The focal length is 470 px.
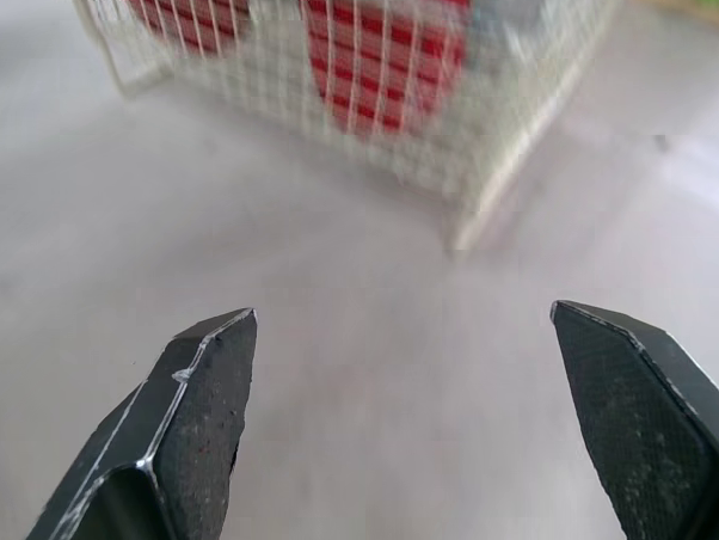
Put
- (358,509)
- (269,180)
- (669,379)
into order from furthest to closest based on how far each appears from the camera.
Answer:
1. (269,180)
2. (358,509)
3. (669,379)

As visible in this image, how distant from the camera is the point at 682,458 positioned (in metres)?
0.060

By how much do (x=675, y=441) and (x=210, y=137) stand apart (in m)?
0.265

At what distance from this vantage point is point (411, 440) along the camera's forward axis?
16.7 centimetres

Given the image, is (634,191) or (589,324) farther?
(634,191)

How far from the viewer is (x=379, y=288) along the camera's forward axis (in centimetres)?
21.0

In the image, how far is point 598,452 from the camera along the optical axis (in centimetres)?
8.2

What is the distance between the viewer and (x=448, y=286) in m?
0.214

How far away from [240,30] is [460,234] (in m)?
0.164

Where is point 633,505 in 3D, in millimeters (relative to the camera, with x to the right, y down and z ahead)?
(42, 36, 71)

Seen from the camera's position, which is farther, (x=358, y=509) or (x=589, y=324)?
(x=358, y=509)

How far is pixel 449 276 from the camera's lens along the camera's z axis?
0.217 m

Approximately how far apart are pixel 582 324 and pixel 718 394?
2.8cm

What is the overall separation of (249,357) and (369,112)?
14.8 cm

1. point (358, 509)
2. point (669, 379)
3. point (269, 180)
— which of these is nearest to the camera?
point (669, 379)

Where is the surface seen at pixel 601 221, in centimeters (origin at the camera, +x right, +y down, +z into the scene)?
(13.0, -2.6, 24.9)

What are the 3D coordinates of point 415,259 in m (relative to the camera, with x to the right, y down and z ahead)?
(0.026, -0.005, 0.222)

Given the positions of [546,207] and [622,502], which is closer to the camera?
[622,502]

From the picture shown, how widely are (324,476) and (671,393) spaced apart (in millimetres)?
121

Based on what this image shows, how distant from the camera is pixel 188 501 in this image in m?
0.065

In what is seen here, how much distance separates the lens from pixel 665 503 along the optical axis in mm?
64

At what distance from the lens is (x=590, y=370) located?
0.280 ft

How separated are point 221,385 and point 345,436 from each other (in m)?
0.097
